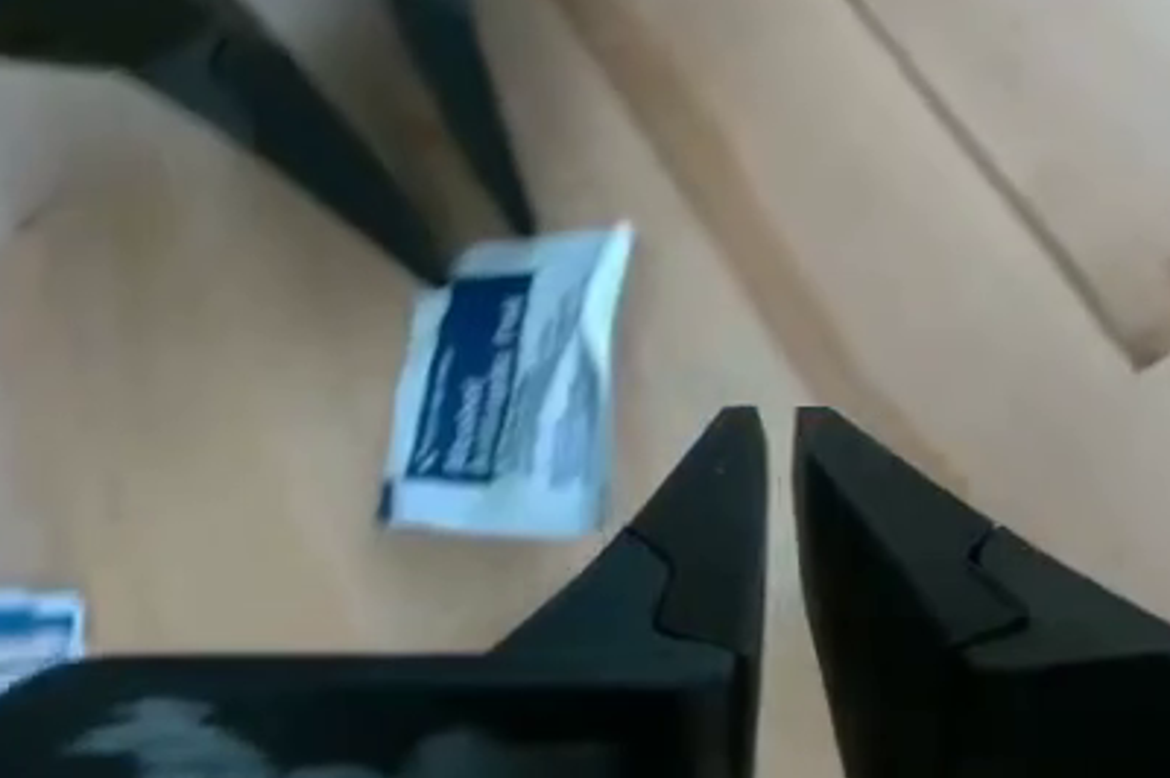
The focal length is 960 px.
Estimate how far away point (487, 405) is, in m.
0.161
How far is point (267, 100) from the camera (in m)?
0.147
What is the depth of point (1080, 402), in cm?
14.5
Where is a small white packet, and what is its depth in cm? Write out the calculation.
Position in the image: (498, 457)
Edges: (491, 533), (519, 242)
Span in pixels = √((519 − 491)² + (533 − 242)²) = 292 px
True span ≈ 5.0 cm
Depth = focal length × true span / span in pixels = 960 × 5.0 / 292 = 16.4 cm
